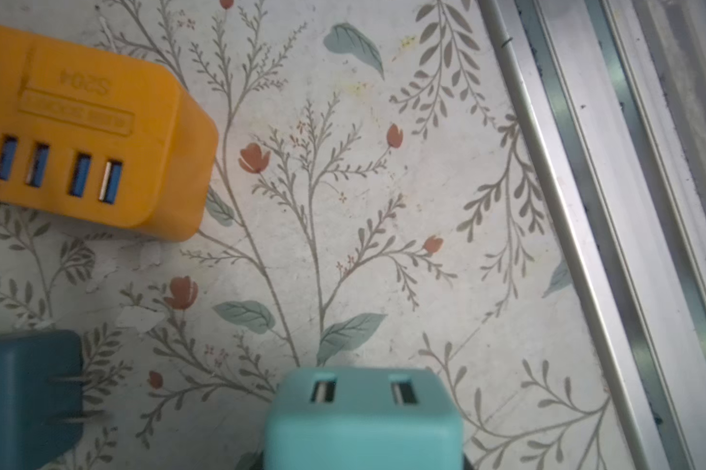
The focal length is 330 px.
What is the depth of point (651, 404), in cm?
13.6
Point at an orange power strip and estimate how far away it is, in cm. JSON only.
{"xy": [59, 127], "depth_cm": 9.7}
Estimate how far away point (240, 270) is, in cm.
12.8
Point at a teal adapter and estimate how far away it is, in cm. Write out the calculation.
Location: (365, 430)
Edge pixels: (264, 462), (463, 462)
Apparent size = 463 - 264 = 199 px
Actual size: about 3.9 cm
Depth = focal length * actual size / apparent size = 330 * 3.9 / 199 = 6.5 cm
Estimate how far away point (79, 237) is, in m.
0.125
